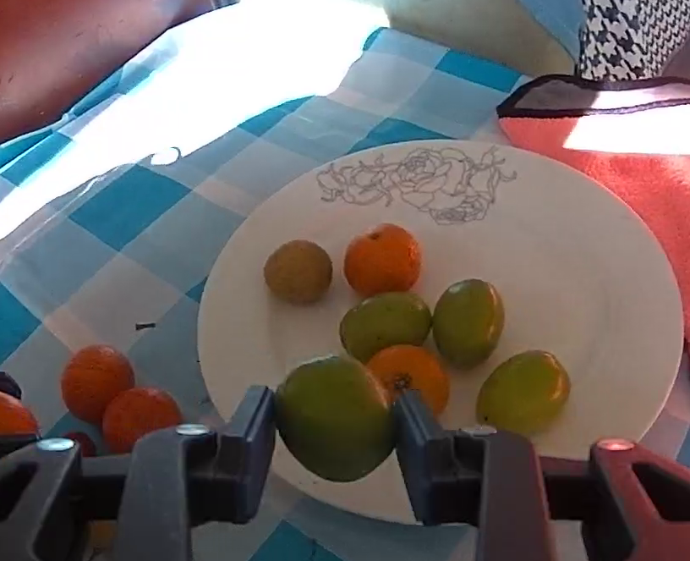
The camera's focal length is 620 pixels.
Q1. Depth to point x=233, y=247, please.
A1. Roughly 29.3 cm from the viewpoint.

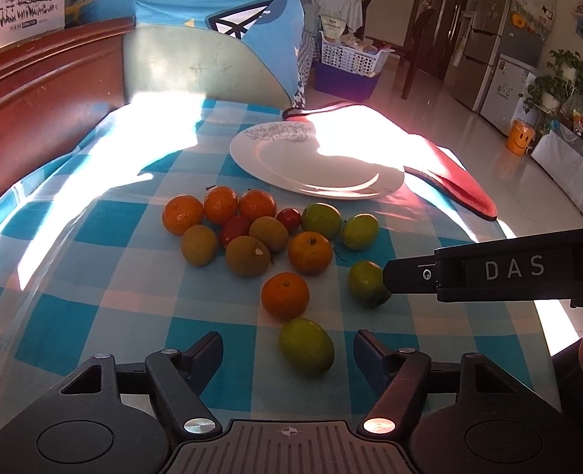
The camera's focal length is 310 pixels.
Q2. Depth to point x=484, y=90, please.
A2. Roughly 236.2 cm from the viewpoint.

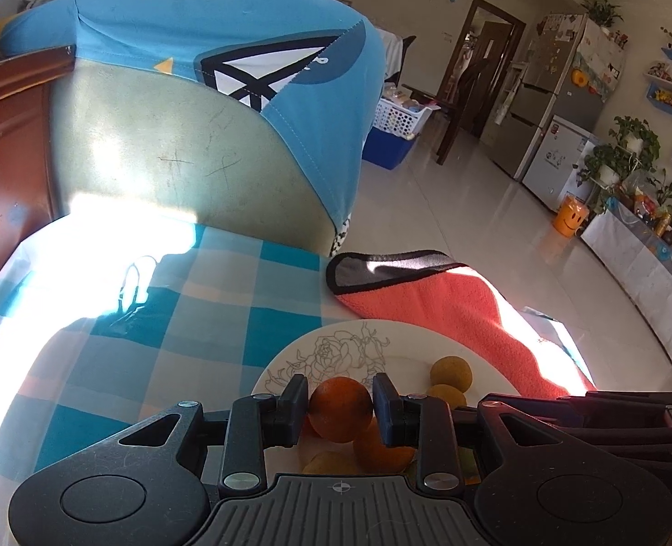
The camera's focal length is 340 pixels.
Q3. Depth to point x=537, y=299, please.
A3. Roughly 115.1 cm from the viewpoint.

